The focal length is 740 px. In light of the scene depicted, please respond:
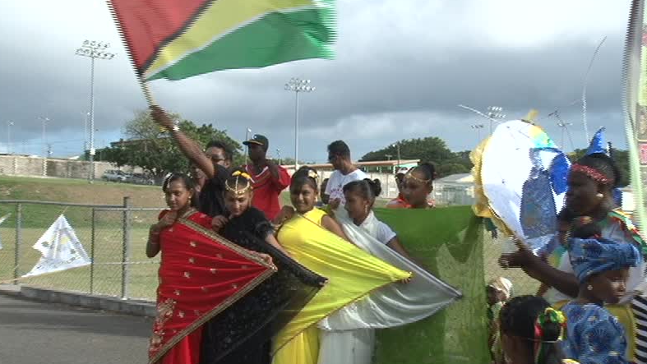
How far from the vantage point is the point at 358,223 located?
499 cm

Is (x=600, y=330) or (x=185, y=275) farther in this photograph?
(x=185, y=275)

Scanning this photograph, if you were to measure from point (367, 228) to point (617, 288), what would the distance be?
7.28 feet

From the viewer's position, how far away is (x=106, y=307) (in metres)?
9.70

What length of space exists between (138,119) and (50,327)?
63.7 m

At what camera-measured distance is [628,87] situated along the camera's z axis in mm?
3134

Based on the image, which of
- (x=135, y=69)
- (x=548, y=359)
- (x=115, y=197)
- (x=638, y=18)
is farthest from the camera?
(x=115, y=197)

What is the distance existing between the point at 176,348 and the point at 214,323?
0.29 metres

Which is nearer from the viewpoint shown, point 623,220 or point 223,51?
point 623,220

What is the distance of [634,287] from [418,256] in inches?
74.0

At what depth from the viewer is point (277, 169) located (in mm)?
6385

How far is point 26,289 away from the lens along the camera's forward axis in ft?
35.7

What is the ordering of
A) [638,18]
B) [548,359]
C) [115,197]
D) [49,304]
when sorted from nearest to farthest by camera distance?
[548,359] → [638,18] → [49,304] → [115,197]

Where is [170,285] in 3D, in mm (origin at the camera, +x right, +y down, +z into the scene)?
(-1017, 689, 4939)

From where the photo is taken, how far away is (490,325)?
4931 millimetres

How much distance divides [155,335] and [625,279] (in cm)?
310

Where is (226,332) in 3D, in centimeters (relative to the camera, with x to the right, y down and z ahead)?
(-63, 97, 480)

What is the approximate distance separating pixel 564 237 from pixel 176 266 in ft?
8.05

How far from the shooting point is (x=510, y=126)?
14.1ft

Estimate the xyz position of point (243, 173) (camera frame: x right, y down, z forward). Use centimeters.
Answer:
(-51, -5, 478)

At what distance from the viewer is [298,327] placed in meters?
4.71

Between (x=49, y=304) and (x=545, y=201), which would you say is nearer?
(x=545, y=201)

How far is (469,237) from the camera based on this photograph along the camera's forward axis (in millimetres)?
4676
